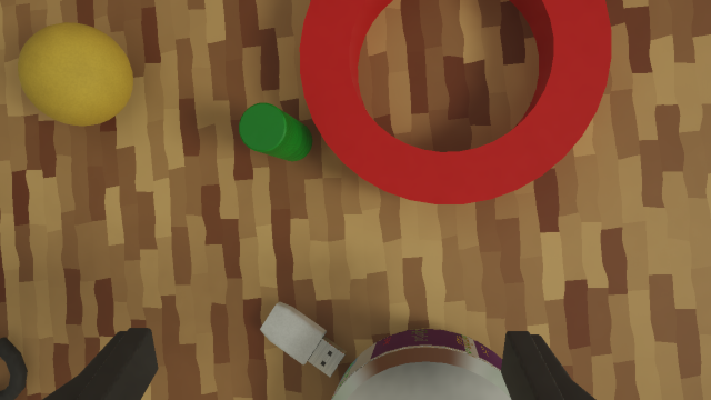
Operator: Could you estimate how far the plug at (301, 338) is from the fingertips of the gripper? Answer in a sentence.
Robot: The gap is 6.2cm.
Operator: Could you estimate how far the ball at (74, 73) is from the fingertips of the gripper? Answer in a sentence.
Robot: The gap is 14.5cm.
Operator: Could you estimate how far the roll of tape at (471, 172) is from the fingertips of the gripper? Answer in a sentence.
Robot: The gap is 8.3cm.
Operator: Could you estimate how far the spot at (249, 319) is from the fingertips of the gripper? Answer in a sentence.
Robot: The gap is 8.1cm.
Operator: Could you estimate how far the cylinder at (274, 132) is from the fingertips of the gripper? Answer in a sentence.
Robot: The gap is 7.8cm.
